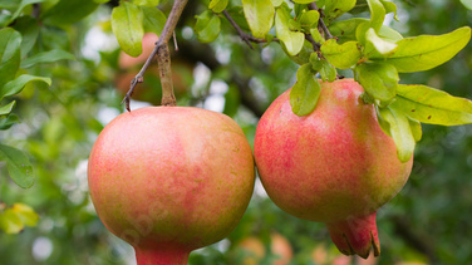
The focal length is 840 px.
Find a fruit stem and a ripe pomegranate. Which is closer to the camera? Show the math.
Fruit stem: at (166, 74), depth: about 47.4 cm
Ripe pomegranate: at (171, 187), depth: about 42.0 cm
Depths: 42.0 < 47.4
Answer: ripe pomegranate
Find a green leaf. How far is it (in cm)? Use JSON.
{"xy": [426, 50], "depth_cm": 40.0}
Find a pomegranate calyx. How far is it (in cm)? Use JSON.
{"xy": [357, 235], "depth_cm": 45.1}
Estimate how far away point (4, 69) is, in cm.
49.4
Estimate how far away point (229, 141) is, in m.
0.442
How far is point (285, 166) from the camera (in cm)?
42.6
